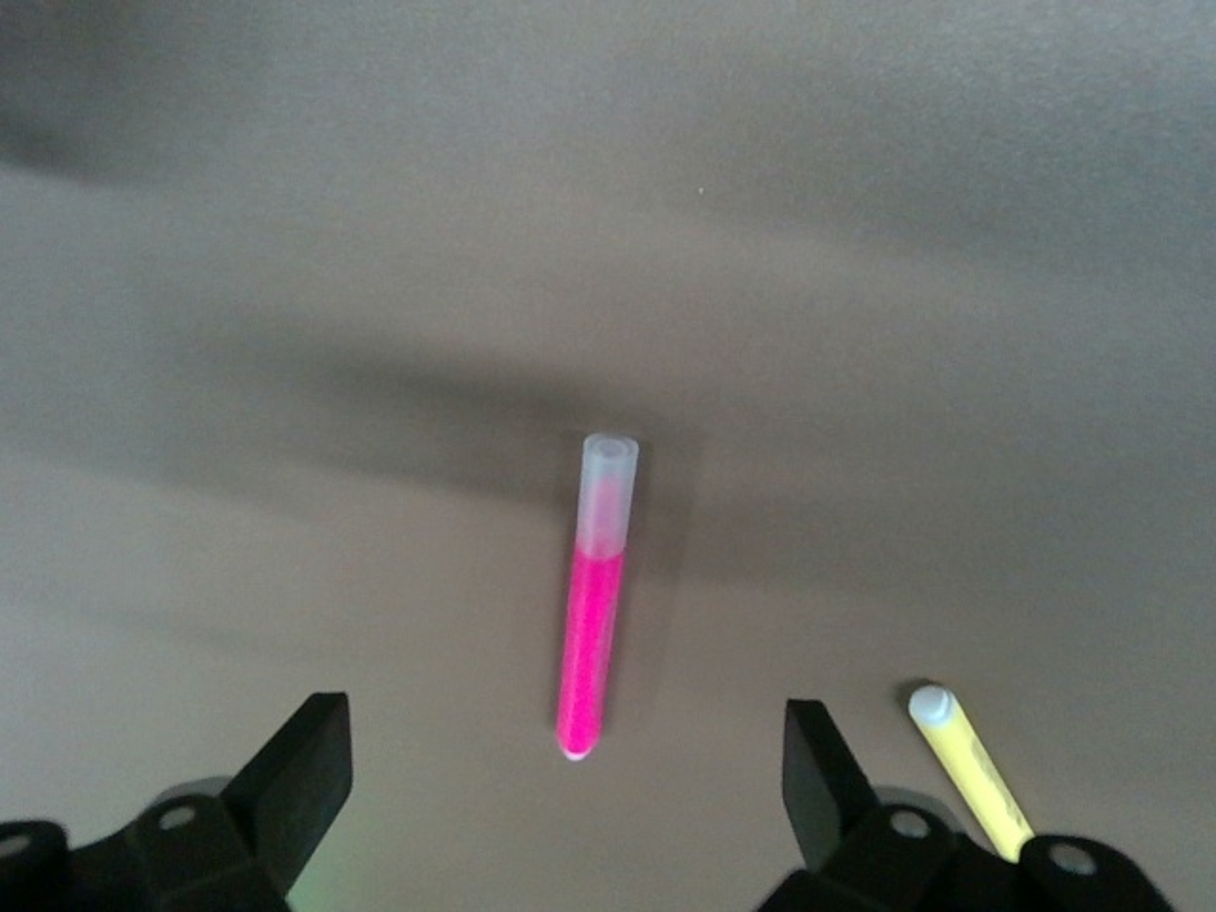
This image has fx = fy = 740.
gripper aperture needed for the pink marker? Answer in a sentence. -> The width across the pink marker works out to 1.5 cm.
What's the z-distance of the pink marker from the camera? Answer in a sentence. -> From the viewpoint of this photo, the pink marker is 20.6 cm away.
